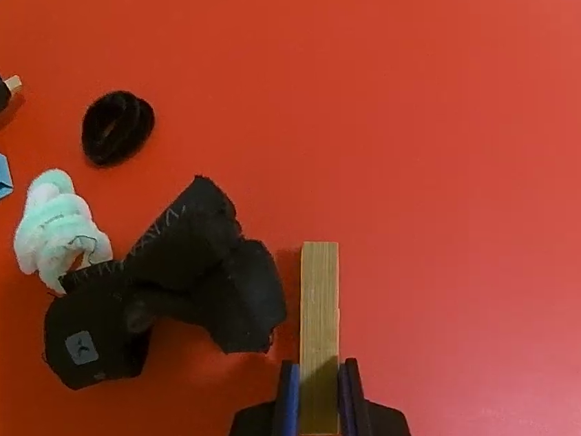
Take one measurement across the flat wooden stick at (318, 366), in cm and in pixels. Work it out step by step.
True size ≈ 6.1 cm
Edge pixels: (318, 242), (318, 435)
Apparent size = 435 − 242 = 193 px
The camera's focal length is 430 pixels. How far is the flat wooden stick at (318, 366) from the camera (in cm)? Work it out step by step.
Distance from the camera = focal length × true size ÷ apparent size = 430 × 6.1 ÷ 193 = 13.6 cm
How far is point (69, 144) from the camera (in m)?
0.17
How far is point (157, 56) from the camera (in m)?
0.19
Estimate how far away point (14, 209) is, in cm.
16.7
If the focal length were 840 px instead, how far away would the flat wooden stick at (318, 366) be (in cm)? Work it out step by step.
Distance from the camera = focal length × true size ÷ apparent size = 840 × 6.1 ÷ 193 = 26.5 cm
